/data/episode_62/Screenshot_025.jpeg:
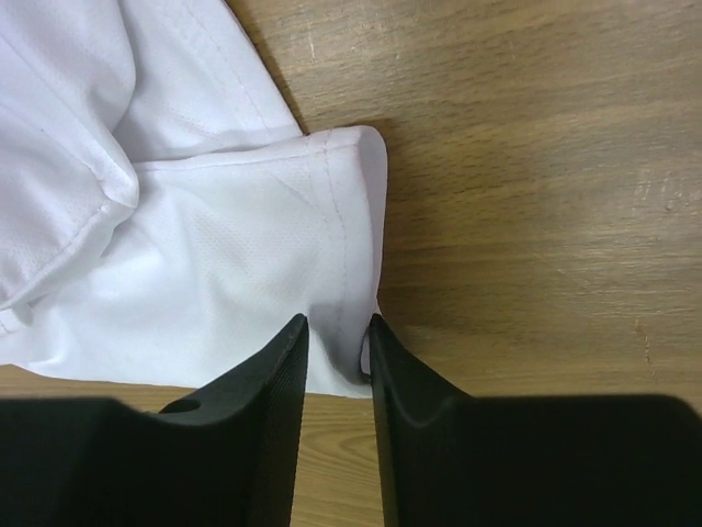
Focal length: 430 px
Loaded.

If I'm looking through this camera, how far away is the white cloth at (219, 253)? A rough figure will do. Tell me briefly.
15 centimeters, roughly.
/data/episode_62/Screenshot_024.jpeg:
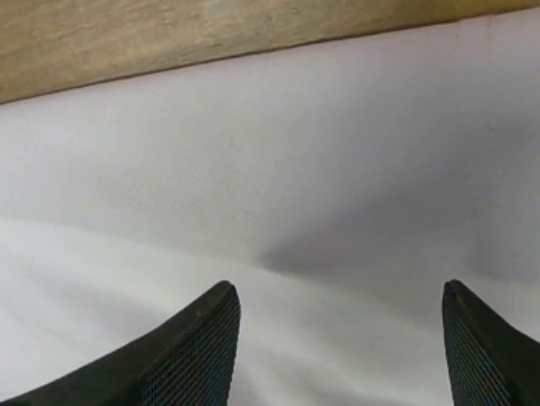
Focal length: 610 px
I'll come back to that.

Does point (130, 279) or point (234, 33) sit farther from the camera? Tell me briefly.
Probably point (130, 279).
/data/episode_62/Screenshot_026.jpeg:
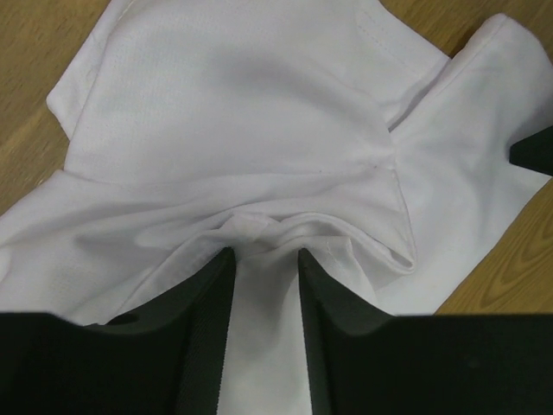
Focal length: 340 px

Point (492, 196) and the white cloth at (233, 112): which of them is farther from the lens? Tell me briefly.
The more distant is point (492, 196).
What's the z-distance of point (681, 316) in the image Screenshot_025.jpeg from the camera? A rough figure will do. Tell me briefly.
I'd say 12 centimeters.
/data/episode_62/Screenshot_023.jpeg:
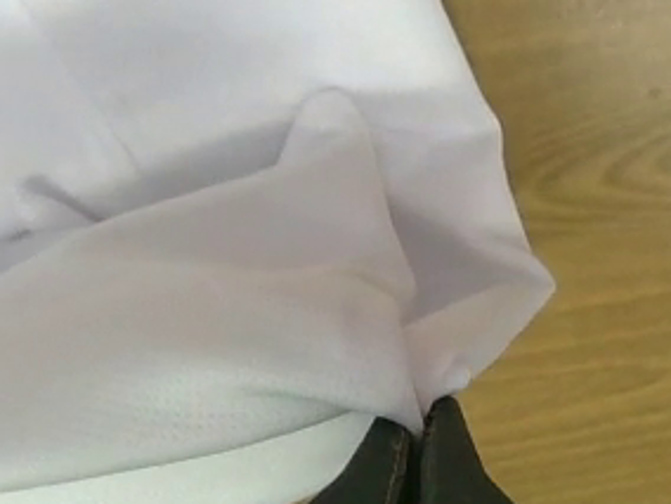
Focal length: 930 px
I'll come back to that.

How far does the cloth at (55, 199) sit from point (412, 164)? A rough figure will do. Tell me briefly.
Just about 10 centimeters.
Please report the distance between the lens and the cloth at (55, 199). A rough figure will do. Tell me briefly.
The depth is 27 centimeters.
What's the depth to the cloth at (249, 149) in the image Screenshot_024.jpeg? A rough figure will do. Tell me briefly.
Approximately 17 centimeters.
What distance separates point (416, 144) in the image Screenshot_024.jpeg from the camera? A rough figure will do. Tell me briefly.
Roughly 15 centimeters.
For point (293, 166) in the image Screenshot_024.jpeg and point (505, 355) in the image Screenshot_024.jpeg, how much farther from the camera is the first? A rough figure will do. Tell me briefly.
I'd say 7 centimeters.
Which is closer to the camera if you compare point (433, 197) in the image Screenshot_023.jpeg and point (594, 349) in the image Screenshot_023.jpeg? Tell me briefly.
I'd say point (433, 197) in the image Screenshot_023.jpeg.
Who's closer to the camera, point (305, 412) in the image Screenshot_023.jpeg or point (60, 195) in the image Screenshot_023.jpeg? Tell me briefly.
Should be point (305, 412) in the image Screenshot_023.jpeg.
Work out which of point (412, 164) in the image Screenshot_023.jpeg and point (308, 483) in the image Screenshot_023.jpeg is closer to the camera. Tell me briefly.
Point (308, 483) in the image Screenshot_023.jpeg is in front.
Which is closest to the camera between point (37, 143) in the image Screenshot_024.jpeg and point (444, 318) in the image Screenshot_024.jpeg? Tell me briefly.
That would be point (444, 318) in the image Screenshot_024.jpeg.
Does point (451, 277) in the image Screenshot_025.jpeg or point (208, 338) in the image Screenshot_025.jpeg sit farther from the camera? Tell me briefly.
My answer is point (208, 338) in the image Screenshot_025.jpeg.
